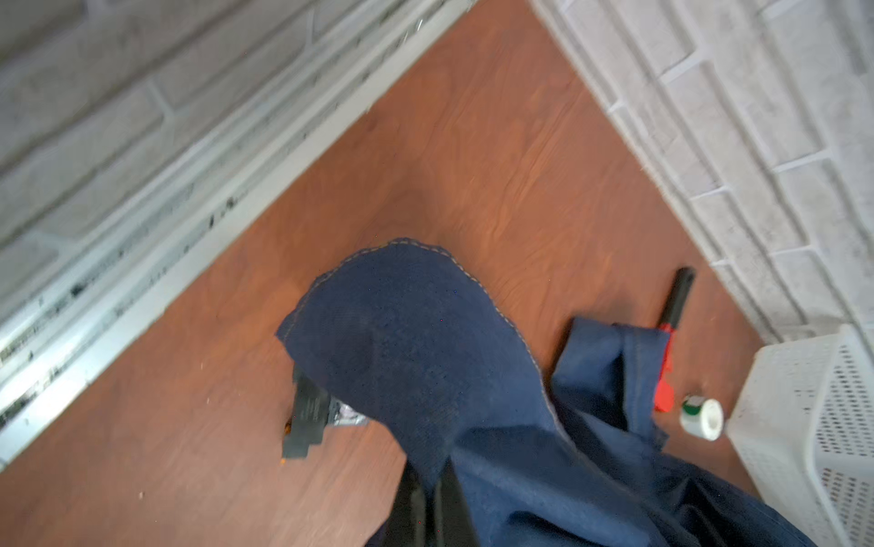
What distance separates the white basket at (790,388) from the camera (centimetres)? approximately 47.0 centimetres
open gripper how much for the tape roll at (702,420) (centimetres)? approximately 6.4 centimetres
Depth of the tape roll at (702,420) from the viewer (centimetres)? approximately 44.0 centimetres
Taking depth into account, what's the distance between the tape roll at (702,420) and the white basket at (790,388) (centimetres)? approximately 16.7 centimetres
